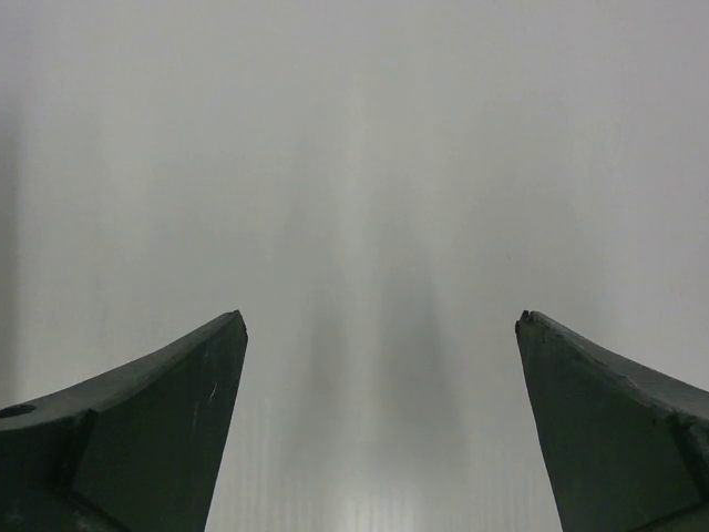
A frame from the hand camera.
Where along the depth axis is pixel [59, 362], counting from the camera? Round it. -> 22 centimeters
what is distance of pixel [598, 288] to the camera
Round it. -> 26 centimeters
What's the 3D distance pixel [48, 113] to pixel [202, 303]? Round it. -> 13 centimeters
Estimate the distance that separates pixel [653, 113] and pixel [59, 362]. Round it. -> 37 centimeters
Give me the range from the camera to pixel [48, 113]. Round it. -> 25 centimeters
